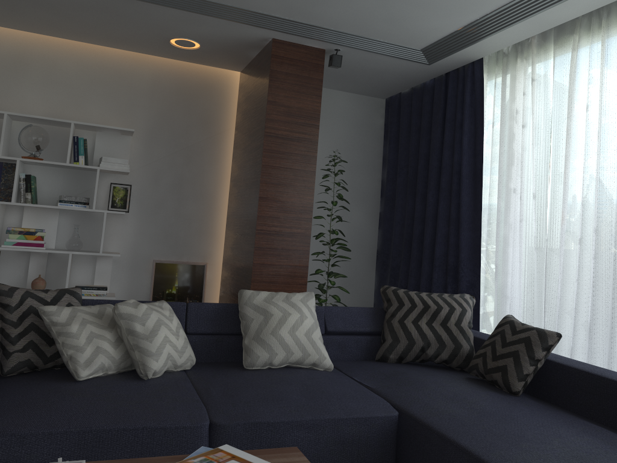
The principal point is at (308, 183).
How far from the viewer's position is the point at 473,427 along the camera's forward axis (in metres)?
2.11

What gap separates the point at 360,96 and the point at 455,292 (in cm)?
231

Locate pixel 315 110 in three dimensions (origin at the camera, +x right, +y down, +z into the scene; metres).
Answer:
(0.06, -0.60, 4.30)

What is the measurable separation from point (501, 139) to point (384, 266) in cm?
194

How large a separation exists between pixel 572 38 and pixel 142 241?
3839mm

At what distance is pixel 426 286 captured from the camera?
15.3 feet

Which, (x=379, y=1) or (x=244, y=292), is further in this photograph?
(x=379, y=1)

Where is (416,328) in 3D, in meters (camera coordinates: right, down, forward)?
(0.64, 0.85, 3.14)

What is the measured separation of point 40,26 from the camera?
4353 mm

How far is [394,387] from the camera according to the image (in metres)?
2.60

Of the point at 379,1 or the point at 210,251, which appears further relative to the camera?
the point at 210,251

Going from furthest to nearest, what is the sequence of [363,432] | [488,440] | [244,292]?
[244,292] > [363,432] > [488,440]

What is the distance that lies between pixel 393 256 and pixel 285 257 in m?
1.50

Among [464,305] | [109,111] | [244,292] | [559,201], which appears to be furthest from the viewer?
[109,111]

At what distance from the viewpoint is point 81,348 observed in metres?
2.33

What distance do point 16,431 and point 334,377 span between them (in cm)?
145

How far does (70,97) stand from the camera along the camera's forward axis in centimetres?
471

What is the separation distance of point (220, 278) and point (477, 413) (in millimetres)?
3240

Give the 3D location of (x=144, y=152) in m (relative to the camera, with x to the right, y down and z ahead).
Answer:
(-1.51, -0.29, 4.92)

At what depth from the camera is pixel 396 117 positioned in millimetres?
5500

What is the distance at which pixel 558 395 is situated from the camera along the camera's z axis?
2.59m

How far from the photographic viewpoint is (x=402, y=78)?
498cm

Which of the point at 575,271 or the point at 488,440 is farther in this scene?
the point at 575,271
